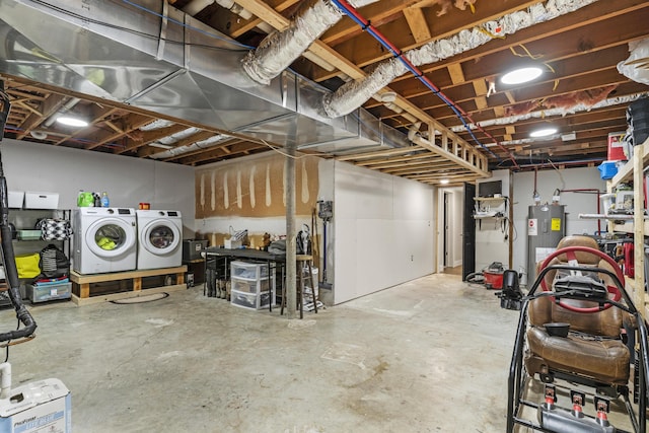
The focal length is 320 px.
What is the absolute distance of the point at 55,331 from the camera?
3721 millimetres

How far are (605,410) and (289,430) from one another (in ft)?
5.74

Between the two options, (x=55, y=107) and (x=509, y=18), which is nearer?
(x=509, y=18)

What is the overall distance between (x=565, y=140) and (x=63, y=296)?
783cm

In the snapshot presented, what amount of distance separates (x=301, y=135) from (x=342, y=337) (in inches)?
87.2

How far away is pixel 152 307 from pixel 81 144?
10.8 feet

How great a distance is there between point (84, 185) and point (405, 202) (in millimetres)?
6049

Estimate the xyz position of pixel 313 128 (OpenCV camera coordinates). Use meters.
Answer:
(-0.10, -0.83, 3.03)

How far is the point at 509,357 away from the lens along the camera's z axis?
120 inches

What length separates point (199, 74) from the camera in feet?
6.29

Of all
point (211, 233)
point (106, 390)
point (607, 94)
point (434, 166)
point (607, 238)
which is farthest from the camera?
point (211, 233)

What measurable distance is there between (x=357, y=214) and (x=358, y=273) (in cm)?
98

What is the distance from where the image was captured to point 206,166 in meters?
7.05

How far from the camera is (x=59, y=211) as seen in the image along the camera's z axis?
554 cm

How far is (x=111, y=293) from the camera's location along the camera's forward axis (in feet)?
17.5

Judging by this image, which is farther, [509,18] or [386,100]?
[386,100]

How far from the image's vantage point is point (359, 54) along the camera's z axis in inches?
93.8

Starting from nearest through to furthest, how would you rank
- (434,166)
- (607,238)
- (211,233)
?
1. (607,238)
2. (434,166)
3. (211,233)

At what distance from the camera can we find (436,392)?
243cm

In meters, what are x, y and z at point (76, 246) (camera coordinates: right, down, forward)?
(-3.95, 0.48, 5.14)

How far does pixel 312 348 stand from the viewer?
325 centimetres

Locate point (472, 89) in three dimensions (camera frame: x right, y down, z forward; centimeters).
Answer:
(142, -122, 311)

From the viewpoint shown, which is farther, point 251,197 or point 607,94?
point 251,197
